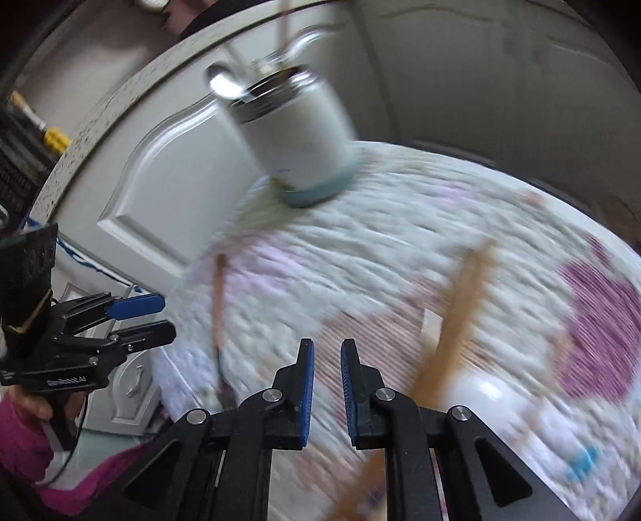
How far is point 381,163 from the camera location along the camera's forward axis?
0.230 metres

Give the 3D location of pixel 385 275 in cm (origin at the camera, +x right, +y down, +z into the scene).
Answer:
(4.6, -0.6, 17.6)

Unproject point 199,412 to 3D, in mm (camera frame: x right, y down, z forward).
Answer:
(-40, 41, 65)

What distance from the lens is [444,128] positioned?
2.060 ft

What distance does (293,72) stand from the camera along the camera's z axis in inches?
5.48

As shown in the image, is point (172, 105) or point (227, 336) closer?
point (227, 336)

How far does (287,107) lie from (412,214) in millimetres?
131

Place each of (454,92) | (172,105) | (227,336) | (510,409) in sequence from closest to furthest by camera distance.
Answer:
1. (510,409)
2. (227,336)
3. (172,105)
4. (454,92)

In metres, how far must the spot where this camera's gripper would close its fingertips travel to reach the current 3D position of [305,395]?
0.049

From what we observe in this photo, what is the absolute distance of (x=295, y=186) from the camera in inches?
8.47

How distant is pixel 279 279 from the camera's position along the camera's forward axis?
0.697 feet

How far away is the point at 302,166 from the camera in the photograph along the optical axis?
19.5cm

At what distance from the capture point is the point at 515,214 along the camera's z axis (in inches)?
5.89

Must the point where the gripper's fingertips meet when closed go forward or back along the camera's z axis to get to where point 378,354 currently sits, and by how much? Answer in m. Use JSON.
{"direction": "forward", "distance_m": 0.025}

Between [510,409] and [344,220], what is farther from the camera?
[344,220]

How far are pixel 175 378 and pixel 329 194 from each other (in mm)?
244

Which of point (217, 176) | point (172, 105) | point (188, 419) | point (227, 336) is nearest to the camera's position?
point (188, 419)

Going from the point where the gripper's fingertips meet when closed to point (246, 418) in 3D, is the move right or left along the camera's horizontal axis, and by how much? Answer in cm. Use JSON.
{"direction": "left", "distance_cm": 2.5}

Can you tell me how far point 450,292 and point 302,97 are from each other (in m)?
0.180

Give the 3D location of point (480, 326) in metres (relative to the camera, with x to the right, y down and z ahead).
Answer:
(0.102, 0.027, 0.135)

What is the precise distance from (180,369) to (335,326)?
17.2cm

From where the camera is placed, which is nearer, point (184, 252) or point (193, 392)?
point (193, 392)

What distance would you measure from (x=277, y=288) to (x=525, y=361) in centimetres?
19.9

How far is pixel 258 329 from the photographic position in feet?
0.653

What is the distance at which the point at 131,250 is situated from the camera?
339mm

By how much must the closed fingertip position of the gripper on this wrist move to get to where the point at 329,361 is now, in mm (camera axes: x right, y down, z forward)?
(4, 16, 36)

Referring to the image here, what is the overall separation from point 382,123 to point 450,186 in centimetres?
72.0
